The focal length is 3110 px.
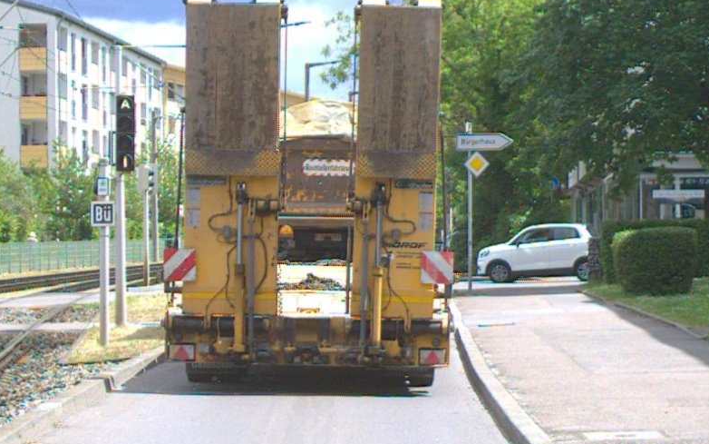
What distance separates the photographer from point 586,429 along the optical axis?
2106 cm

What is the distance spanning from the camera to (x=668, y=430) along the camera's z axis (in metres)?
20.7

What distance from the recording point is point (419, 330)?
27.1 meters

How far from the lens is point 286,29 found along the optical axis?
26.9 metres

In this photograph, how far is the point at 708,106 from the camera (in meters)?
68.5

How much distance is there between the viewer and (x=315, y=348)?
89.2 ft

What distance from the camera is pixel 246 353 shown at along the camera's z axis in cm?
2716
